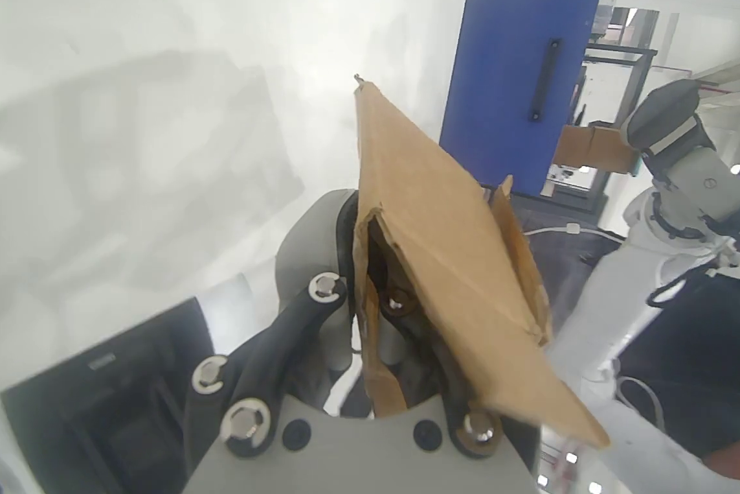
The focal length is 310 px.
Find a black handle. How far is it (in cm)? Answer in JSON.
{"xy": [544, 78], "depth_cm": 53.6}
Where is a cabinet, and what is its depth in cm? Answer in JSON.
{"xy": [502, 72], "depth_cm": 57.4}
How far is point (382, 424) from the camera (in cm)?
6.1
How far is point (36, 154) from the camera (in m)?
0.127
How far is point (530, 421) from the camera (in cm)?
6.3
